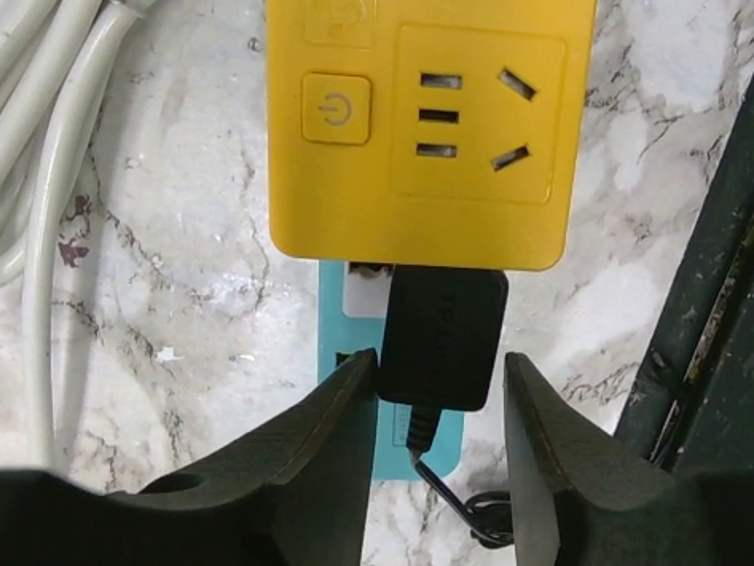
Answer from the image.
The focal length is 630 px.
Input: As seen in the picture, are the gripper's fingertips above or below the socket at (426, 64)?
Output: In the picture, the gripper's fingertips are below the socket at (426, 64).
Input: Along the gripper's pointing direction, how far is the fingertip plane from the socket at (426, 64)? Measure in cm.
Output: Still 2.2 cm.
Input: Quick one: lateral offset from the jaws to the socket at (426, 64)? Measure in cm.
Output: 0.1 cm to the left or so.
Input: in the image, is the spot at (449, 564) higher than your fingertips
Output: No.
